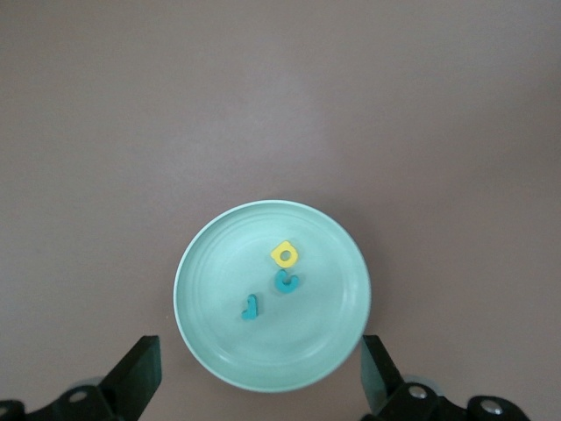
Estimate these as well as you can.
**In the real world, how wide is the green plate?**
0.20 m.

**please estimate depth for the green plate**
0.37 m.

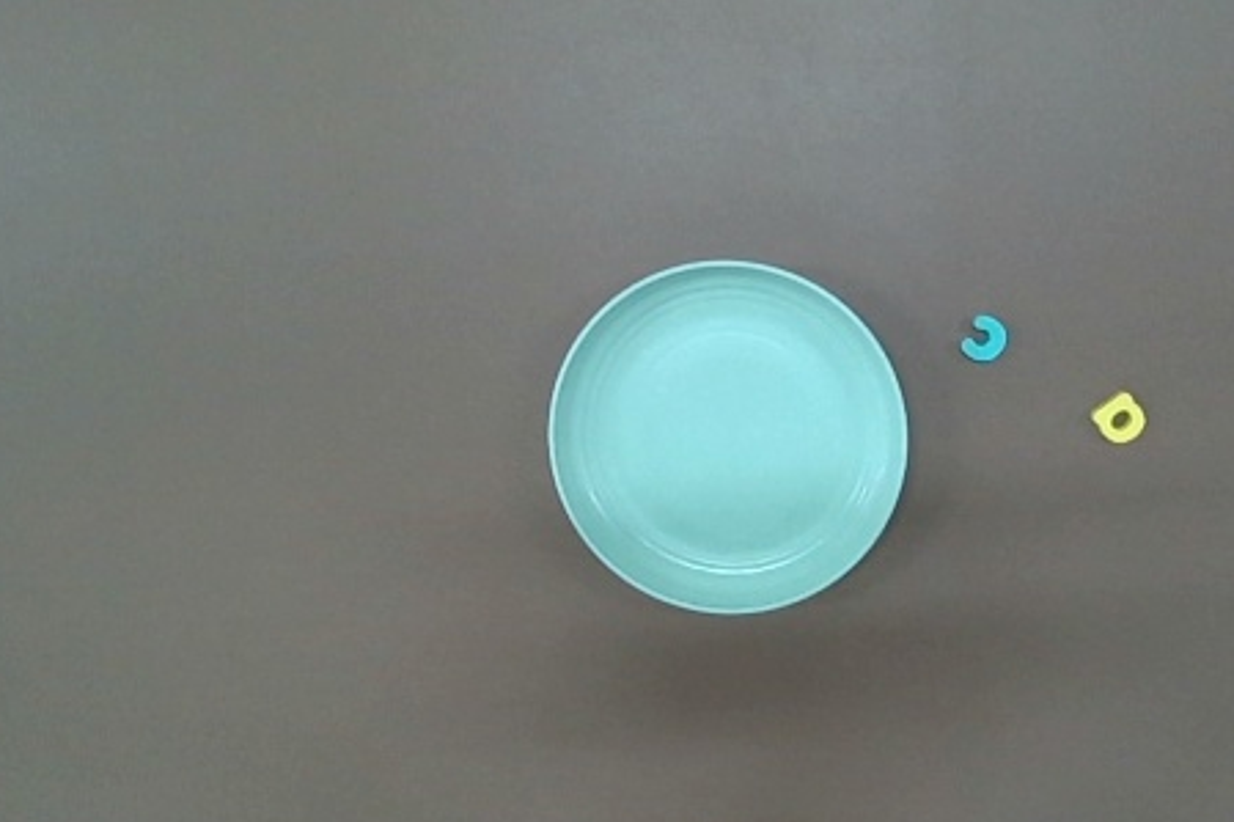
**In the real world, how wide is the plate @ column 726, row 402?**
0.20 m.

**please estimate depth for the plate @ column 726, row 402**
0.60 m.

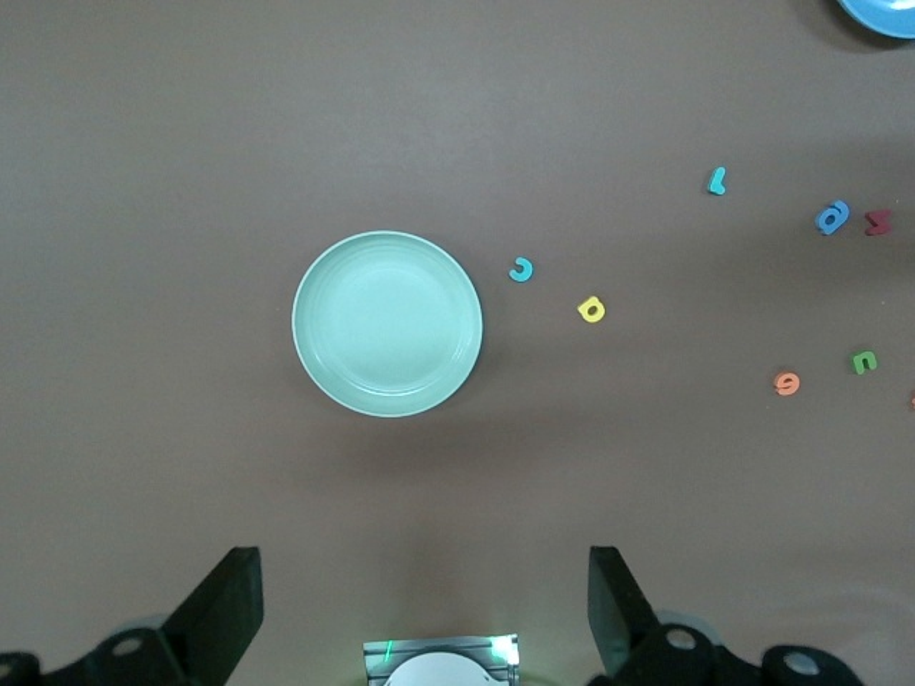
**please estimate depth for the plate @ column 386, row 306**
0.59 m.

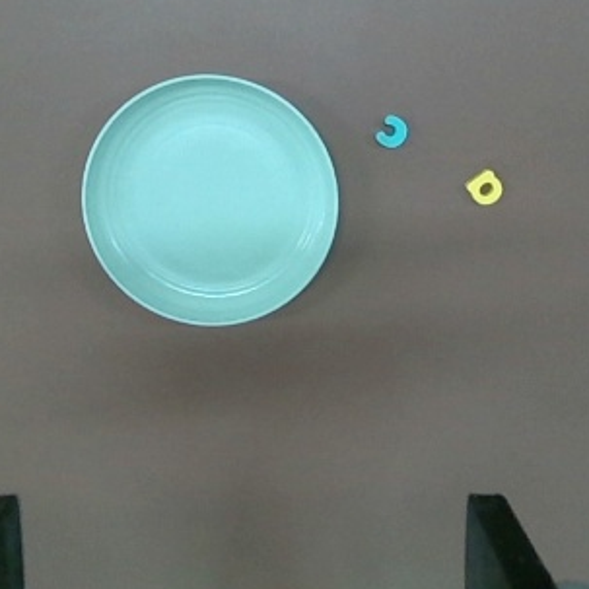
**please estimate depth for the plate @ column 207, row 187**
0.60 m.

